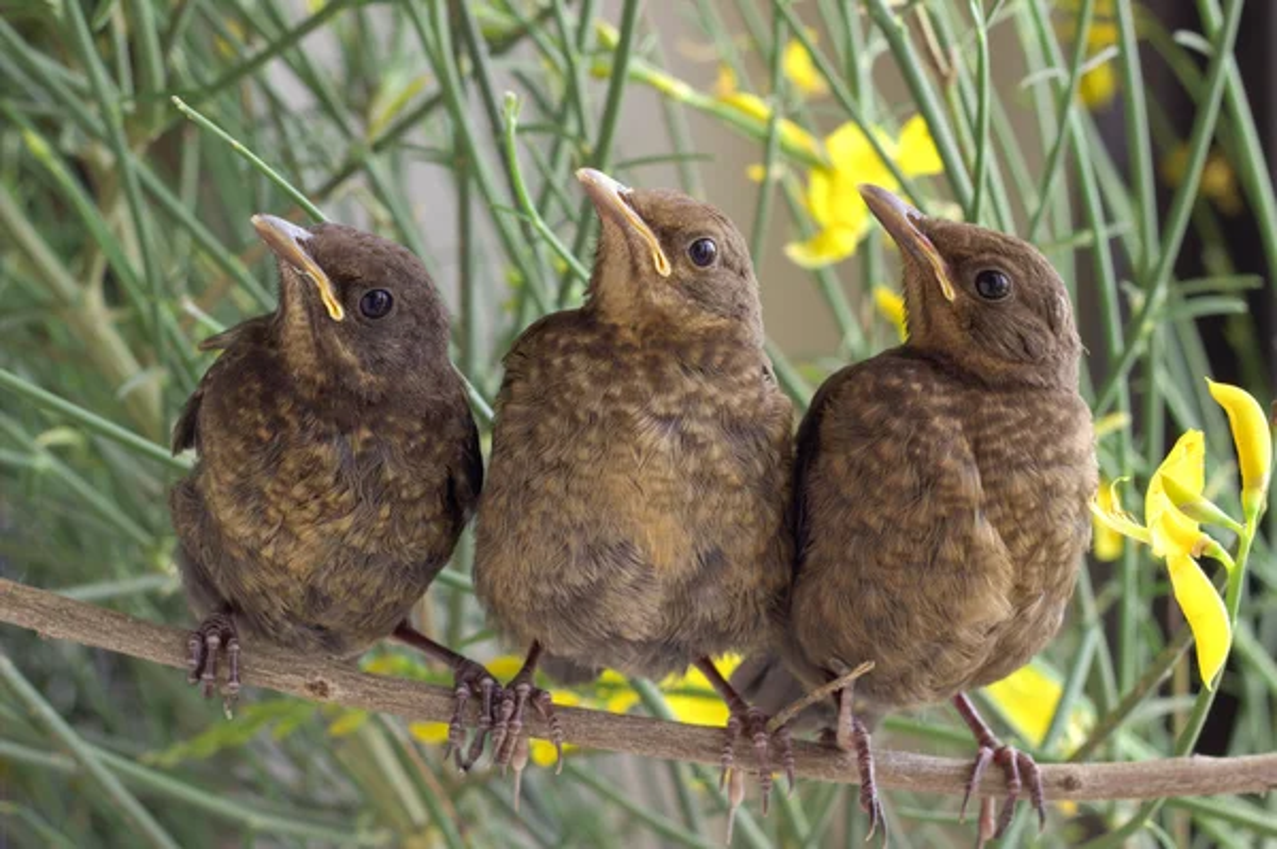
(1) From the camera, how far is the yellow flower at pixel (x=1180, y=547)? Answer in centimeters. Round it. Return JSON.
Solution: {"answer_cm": 38}
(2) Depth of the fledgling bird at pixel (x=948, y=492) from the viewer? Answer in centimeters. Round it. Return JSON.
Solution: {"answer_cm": 42}
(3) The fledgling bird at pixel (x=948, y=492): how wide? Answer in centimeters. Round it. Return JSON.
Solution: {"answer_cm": 6}
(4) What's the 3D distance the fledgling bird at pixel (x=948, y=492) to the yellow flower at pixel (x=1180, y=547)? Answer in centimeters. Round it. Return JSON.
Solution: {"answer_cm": 5}
